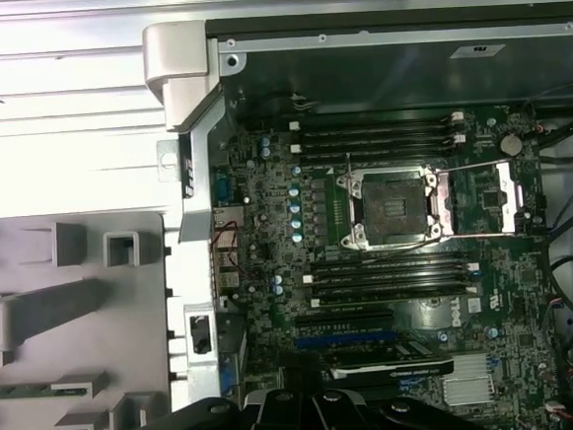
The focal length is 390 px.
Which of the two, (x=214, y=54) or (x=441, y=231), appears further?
(x=441, y=231)

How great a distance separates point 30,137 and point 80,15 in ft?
0.427

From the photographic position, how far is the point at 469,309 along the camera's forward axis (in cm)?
36.1

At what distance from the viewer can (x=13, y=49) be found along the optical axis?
1.227 ft

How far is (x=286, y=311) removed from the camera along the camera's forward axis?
0.353 metres

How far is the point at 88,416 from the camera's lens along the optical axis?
0.345 meters

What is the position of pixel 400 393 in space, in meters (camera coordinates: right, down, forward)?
(0.104, 0.161, 0.351)

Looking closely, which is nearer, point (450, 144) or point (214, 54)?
point (214, 54)

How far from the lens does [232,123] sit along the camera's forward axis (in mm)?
285

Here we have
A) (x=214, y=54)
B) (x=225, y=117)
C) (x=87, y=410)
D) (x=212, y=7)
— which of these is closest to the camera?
(x=214, y=54)

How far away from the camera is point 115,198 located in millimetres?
370

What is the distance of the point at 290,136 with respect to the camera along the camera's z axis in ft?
1.170

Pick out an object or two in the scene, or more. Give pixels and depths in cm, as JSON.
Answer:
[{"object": "socket", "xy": [393, 209], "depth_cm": 36.1}]

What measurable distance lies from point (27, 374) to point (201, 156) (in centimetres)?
29.6

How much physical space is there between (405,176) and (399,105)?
65 millimetres

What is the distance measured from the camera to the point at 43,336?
35.5 centimetres

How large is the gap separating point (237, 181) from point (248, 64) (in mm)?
142

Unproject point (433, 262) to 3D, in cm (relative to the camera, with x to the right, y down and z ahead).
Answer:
(13.5, 4.4, 36.0)
